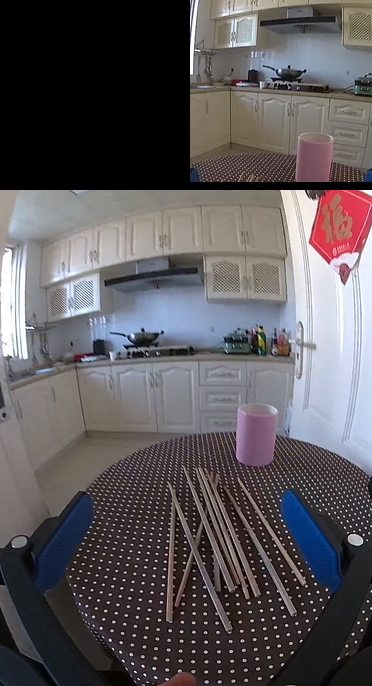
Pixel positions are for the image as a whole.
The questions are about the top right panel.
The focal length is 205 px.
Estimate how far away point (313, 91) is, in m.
2.11
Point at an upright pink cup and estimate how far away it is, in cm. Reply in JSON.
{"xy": [313, 164], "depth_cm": 41.3}
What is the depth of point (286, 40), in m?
2.51
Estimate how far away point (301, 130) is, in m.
2.06
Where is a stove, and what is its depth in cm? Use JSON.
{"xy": [299, 87], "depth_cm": 216.8}
